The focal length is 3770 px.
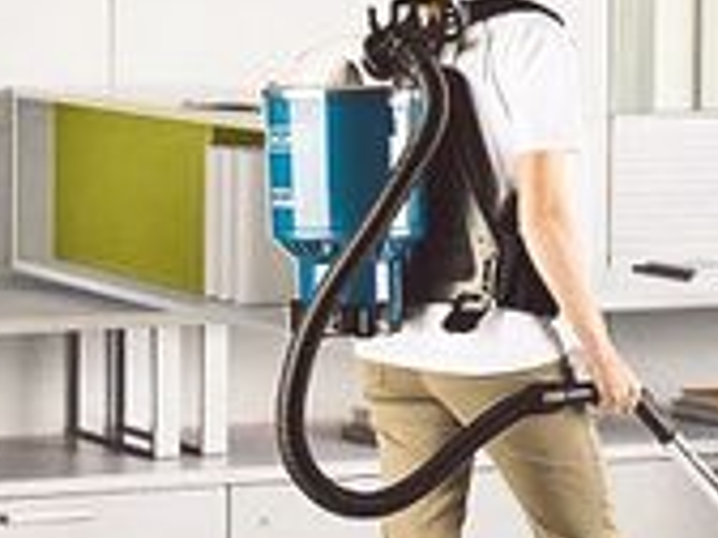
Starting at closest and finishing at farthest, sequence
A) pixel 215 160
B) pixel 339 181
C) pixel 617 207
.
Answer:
pixel 339 181
pixel 215 160
pixel 617 207

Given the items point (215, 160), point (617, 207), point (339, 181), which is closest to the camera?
point (339, 181)

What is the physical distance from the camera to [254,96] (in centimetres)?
641

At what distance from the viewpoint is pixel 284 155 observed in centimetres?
466

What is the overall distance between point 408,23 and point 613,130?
2487 millimetres

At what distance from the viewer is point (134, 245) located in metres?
6.36

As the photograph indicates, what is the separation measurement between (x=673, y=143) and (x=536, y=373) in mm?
2499

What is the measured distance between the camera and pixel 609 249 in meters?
7.18

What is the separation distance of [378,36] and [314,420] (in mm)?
2311

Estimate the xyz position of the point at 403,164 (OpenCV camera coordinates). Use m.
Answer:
(0.05, -0.13, 4.59)

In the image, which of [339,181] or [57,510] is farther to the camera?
[57,510]

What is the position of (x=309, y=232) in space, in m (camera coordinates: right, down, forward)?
(-0.06, -0.04, 4.66)

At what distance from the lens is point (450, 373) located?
4803mm

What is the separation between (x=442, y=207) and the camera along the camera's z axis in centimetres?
474

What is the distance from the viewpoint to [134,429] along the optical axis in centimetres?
653

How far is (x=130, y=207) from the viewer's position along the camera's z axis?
20.8 feet

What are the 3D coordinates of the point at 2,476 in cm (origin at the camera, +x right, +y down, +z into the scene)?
(-59, 34, 623)

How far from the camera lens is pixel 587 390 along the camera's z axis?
478 cm

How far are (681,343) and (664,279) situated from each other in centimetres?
38

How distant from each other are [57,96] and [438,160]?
6.14 feet

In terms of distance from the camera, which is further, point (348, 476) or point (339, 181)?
point (348, 476)

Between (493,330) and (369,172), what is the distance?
28 cm
